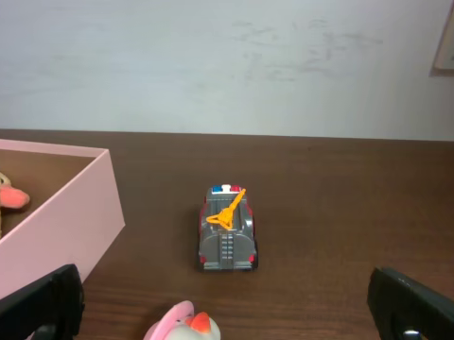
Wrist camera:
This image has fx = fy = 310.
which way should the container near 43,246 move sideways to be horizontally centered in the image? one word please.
right

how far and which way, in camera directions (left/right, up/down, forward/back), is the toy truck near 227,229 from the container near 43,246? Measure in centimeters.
14 to the right, 1 up and 3 forward

